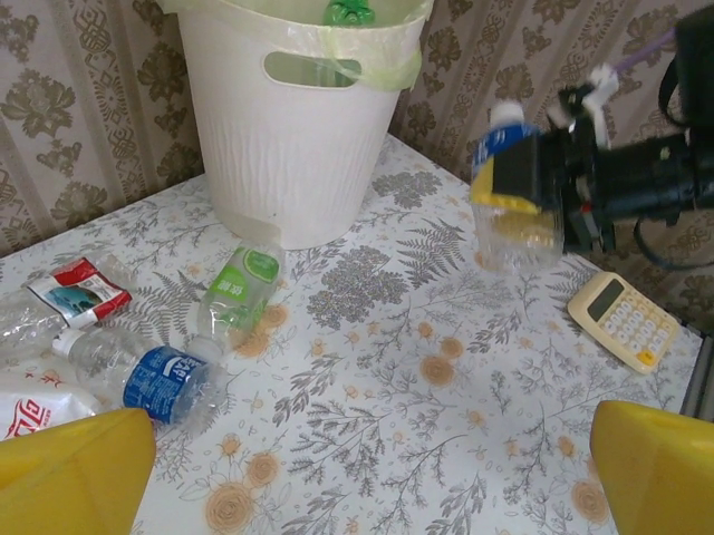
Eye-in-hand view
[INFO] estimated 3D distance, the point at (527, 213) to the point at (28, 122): 496 mm.
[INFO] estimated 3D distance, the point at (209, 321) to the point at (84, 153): 264 mm.
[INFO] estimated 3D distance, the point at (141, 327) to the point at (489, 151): 404 mm.
